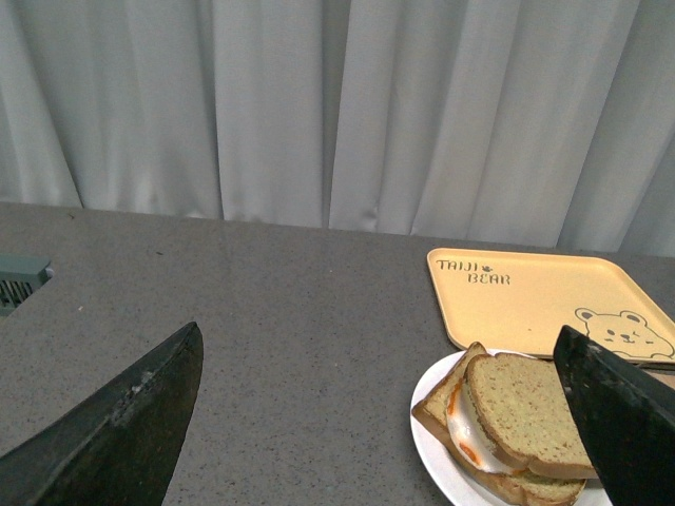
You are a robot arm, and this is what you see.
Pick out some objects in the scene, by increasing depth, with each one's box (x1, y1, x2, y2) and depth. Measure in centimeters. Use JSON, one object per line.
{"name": "sandwich", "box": [412, 343, 596, 506], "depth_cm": 33.5}
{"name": "white plate", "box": [410, 352, 612, 506], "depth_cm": 34.1}
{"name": "yellow tray", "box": [427, 249, 675, 363], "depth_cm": 58.7}
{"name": "gray curtain", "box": [0, 0, 675, 256], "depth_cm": 61.1}

